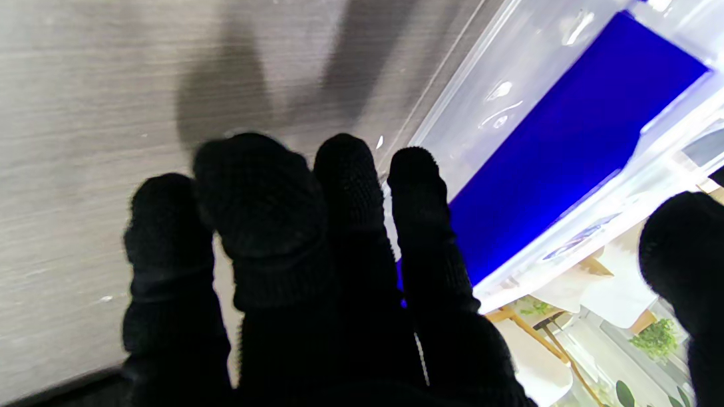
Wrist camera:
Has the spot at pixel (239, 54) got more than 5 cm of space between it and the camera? Yes
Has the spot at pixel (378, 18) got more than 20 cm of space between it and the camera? No
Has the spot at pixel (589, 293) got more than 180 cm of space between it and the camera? No
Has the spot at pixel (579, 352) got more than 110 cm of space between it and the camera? No
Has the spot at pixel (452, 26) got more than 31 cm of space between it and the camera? No
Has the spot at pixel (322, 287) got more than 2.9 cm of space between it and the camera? Yes
